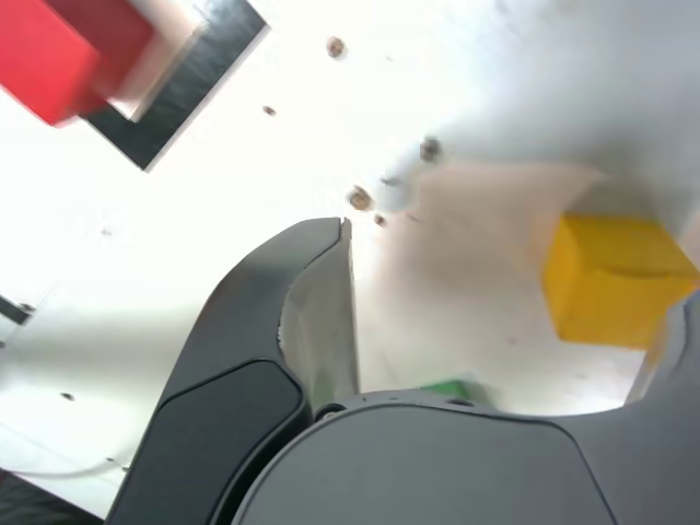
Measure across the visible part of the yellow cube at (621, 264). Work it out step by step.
Real span ≈ 5.5 cm
Endpoints: (613, 344), (627, 217)
Apparent span = √((627 - 613)² + (344 - 217)²) = 128 px
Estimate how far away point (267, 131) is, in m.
0.188
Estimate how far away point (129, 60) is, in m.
0.164
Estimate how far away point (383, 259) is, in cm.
21.8
